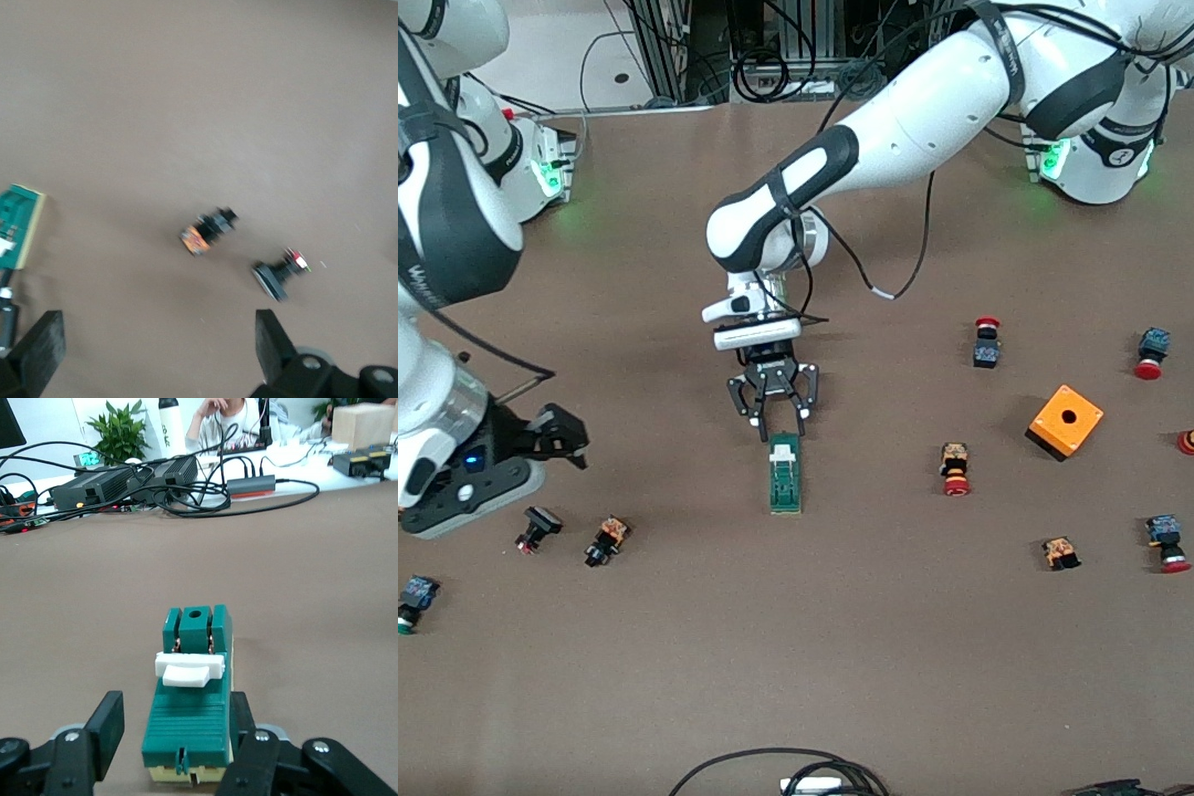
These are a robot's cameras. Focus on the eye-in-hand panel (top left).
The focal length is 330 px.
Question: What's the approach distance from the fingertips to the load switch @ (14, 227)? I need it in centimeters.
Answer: That'd be 29.3 cm.

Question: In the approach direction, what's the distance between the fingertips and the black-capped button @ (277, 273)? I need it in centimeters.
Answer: 25.7 cm in the pointing direction.

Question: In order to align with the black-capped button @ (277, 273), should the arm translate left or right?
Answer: Right.

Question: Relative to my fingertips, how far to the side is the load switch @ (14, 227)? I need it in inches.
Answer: 8.6 in left.

